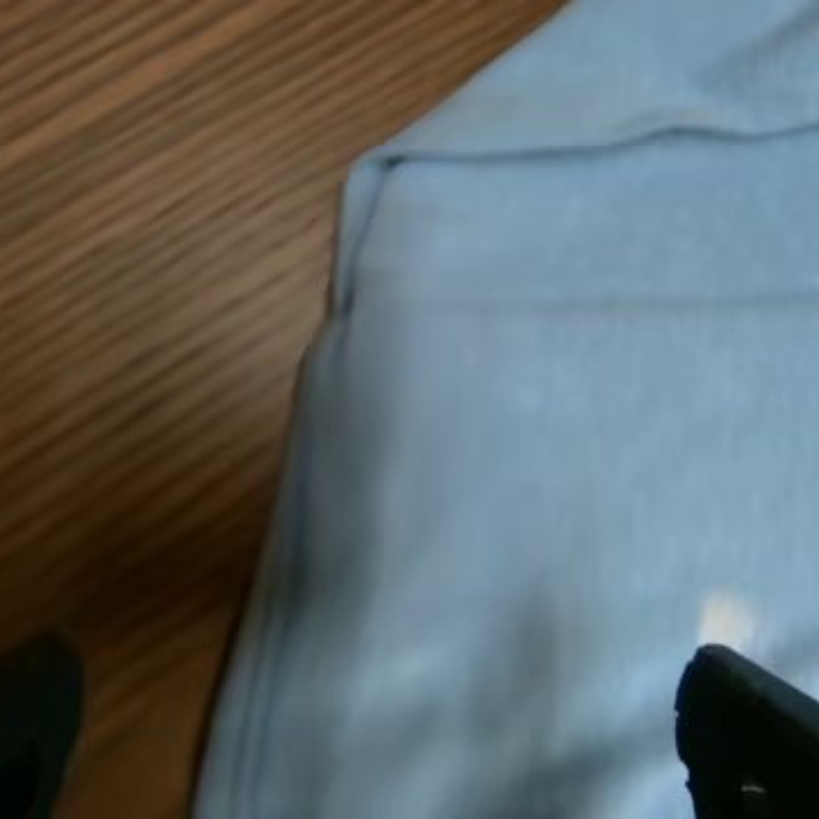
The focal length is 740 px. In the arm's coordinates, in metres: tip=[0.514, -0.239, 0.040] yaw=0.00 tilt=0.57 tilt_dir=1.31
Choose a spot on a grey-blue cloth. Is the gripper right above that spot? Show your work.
Grey-blue cloth: at (706, 394)
Going straight down, the gripper lands at: (343, 611)
Error right in the image ≈ 0.076 m
Error up in the image ≈ 0.043 m
Image right, in the arm's axes = (cos(yaw), sin(yaw)) = (cos(0.00), sin(0.00)) = (1.000, 0.000)
Image up, in the arm's axes = (-sin(yaw), cos(yaw)) = (0.000, 1.000)
Move = error right · image right + error up · image up = 0.076 · (1.000, 0.000) + 0.043 · (0.000, 1.000) = (0.076, 0.043) m
Goal = tip + move = (0.514, -0.239) + (0.076, 0.043) = (0.590, -0.196) m
Distance to move = √(0.076² + 0.043²) = 0.087 m
Lined up (within 0.02 m)? 0.087 ≥ 0.02, so no
